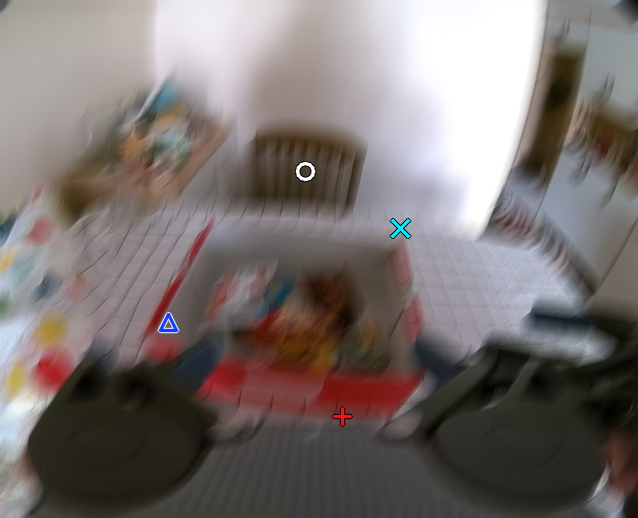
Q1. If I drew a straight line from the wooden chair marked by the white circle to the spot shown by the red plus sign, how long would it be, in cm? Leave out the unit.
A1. 102.8

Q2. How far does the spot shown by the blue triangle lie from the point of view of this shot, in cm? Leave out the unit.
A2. 29.3

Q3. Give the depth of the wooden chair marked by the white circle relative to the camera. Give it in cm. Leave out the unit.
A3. 117.6

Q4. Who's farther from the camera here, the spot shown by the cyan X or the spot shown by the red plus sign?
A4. spot shown by the cyan X

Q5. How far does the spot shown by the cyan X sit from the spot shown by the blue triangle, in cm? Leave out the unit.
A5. 50.8

